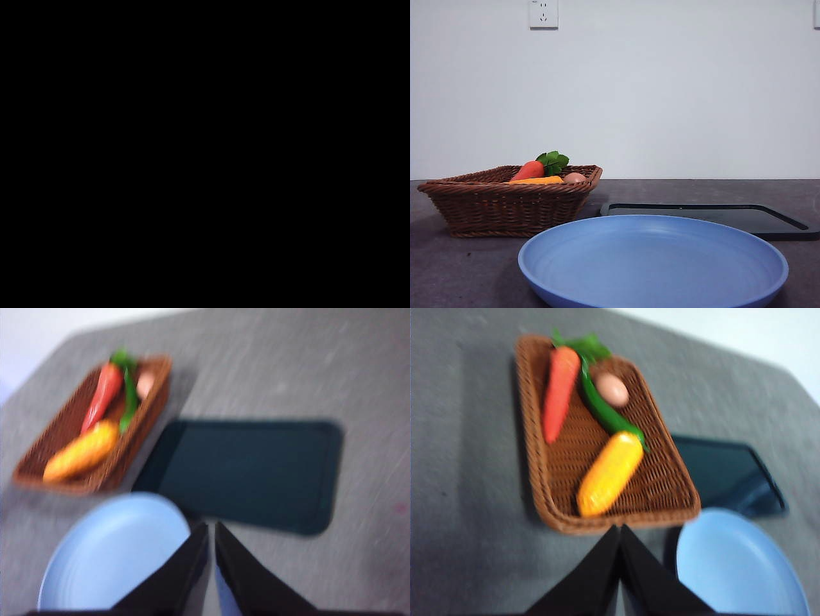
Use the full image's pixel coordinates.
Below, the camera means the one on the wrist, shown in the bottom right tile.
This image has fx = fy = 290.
> Is the corn near (610, 473) nearer the camera than the long green vegetable near (602, 414), or is it the reverse?
the corn
> If you measured the pinkish egg near (612, 389) with a tape, what would you get along its longest side?
6.4 cm
> Which object, the brown wicker basket near (661, 482) or the pinkish egg near (612, 389), has more distance to the camera?
the pinkish egg
